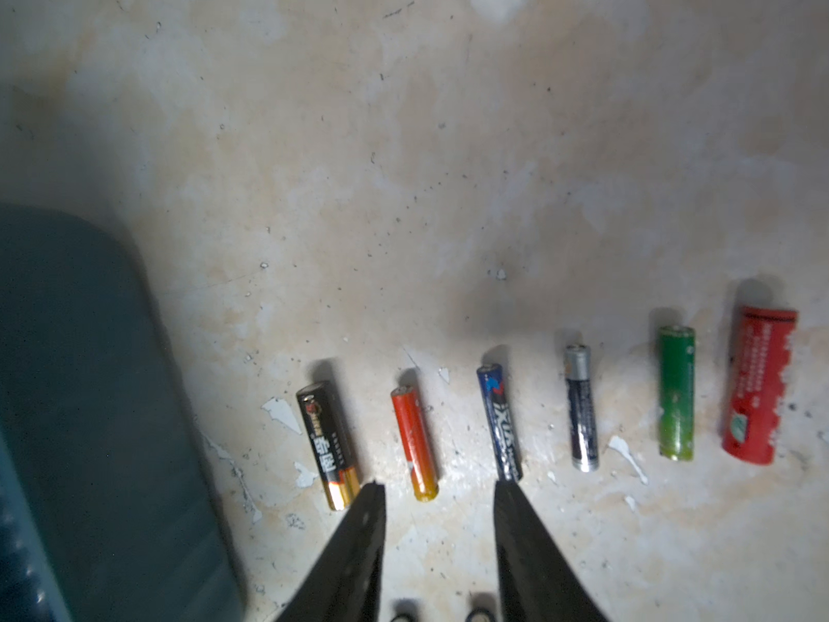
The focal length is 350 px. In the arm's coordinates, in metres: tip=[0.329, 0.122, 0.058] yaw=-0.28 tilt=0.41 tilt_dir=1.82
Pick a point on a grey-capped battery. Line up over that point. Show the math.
Grey-capped battery: at (577, 353)
Where the gripper would land: (461, 424)
Error right in the image ≈ 0.041 m
Error up in the image ≈ 0.032 m
Image right, in the arm's axes = (cos(yaw), sin(yaw)) = (cos(-0.28), sin(-0.28)) = (0.961, -0.276)
Image up, in the arm's axes = (-sin(yaw), cos(yaw)) = (0.276, 0.961)
Move = error right × image right + error up × image up = 0.041 × (0.961, -0.276) + 0.032 × (0.276, 0.961) = (0.048, 0.019) m
Target = tip + move = (0.329, 0.122) + (0.048, 0.019) = (0.377, 0.141) m
Length of the move = √(0.048² + 0.019²) = 0.052 m
Lined up before moving (within 0.02 m)? 0.052 ≥ 0.02, so no
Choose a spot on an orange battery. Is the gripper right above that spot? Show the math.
Orange battery: at (404, 394)
Where the gripper would land: (461, 424)
Error right in the image ≈ -0.022 m
Error up in the image ≈ 0.014 m
Image right, in the arm's axes = (cos(yaw), sin(yaw)) = (cos(-0.28), sin(-0.28)) = (0.961, -0.276)
Image up, in the arm's axes = (-sin(yaw), cos(yaw)) = (0.276, 0.961)
Move = error right × image right + error up × image up = -0.022 × (0.961, -0.276) + 0.014 × (0.276, 0.961) = (-0.017, 0.020) m
Target = tip + move = (0.329, 0.122) + (-0.017, 0.020) = (0.312, 0.142) m
Length of the move = √((-0.017)² + 0.020²) = 0.026 m
Lined up (within 0.02 m)? 0.026 ≥ 0.02, so no
